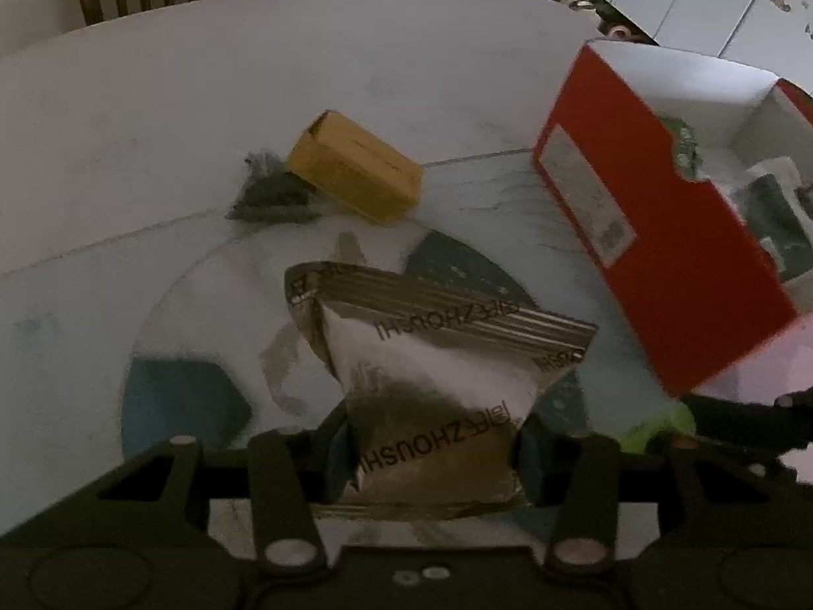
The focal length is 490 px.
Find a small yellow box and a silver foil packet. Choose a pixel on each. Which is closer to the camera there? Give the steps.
Small yellow box: pixel (336, 155), depth ≈ 24.2 cm
Silver foil packet: pixel (442, 375), depth ≈ 13.0 cm
Compare the depths: 13.0 < 24.2
Closer: silver foil packet
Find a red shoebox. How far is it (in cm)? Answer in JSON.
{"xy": [702, 294], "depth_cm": 23.6}
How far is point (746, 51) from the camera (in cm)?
147.8
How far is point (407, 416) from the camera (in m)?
0.128
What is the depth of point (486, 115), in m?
0.371
